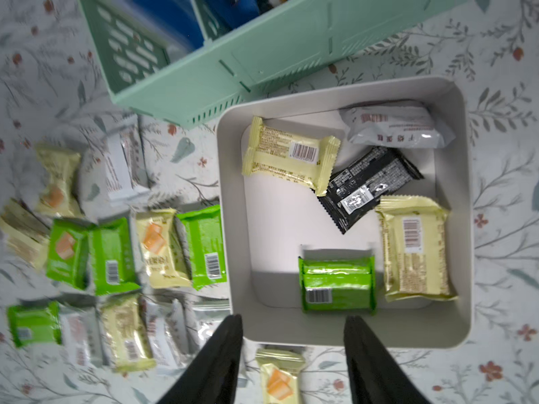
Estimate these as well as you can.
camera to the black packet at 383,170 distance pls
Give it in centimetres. That's 20.0 centimetres.
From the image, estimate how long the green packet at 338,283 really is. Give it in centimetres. 7.0 centimetres or so.
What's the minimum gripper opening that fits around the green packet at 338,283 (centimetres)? About 4.4 centimetres, judging by the image.
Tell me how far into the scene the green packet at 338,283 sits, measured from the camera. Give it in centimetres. Looks like 21.5 centimetres.
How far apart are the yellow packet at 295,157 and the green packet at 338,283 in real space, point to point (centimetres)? My estimate is 11.9 centimetres.
